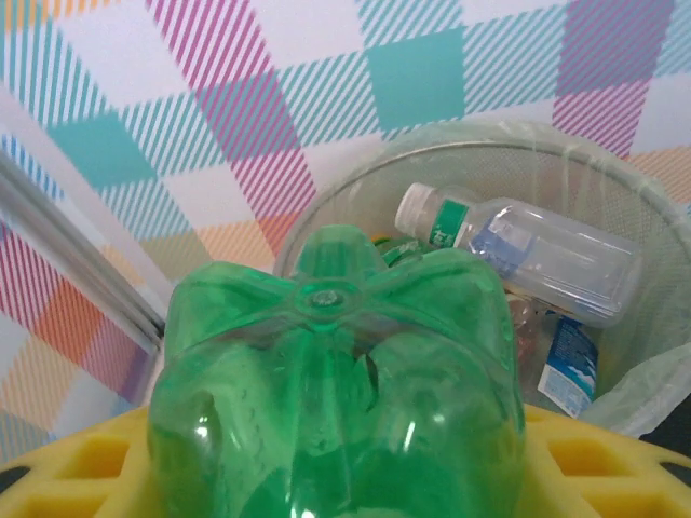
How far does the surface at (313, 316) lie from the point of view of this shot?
approx. 0.076 m
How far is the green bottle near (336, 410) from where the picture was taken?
approx. 0.061 m
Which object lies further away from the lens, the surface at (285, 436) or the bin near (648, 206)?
the bin near (648, 206)
